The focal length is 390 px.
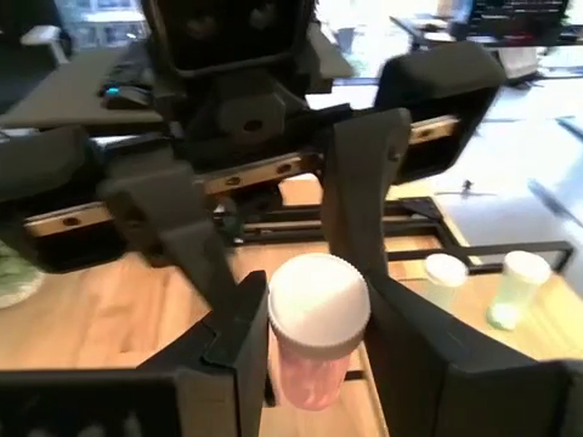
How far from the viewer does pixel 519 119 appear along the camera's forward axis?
3.155 meters

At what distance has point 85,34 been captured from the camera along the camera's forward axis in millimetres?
2574

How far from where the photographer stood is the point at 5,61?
2.184m

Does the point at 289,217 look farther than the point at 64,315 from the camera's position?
Yes

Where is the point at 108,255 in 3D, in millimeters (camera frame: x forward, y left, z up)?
(165, 78, -16)

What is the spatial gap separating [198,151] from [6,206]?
66 mm

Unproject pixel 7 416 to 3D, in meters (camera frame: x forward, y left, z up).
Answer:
(0.035, 0.026, -0.018)

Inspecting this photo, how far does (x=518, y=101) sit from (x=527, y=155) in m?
0.978

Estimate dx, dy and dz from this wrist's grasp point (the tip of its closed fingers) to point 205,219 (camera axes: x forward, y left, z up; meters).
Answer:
(0.028, 0.037, 0.018)

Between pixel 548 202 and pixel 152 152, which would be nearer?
pixel 152 152

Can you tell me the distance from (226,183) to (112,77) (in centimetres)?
99.5

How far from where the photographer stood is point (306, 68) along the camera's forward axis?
153mm

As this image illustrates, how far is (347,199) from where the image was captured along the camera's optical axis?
0.147 metres

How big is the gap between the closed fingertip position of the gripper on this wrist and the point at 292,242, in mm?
511

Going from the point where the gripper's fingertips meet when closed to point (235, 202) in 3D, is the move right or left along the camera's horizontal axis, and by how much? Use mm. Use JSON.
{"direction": "left", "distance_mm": 30}

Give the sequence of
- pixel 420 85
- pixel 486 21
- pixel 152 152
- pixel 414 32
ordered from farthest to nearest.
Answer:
pixel 414 32, pixel 486 21, pixel 420 85, pixel 152 152

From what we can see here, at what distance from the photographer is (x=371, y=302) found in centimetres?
9.2

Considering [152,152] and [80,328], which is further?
[80,328]

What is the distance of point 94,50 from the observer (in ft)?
4.186

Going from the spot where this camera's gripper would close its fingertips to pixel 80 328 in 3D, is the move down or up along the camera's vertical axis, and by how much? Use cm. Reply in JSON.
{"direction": "down", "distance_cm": 11.9}

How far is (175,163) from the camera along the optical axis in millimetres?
133

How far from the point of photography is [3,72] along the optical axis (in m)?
2.220

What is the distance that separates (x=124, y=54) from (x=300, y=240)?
3.016 feet

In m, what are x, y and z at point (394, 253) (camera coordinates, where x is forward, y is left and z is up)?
(0.596, -0.154, -0.052)

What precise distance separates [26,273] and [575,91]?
14.059ft

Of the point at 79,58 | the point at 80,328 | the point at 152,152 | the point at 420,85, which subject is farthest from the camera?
the point at 79,58

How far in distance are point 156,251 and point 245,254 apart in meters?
0.450
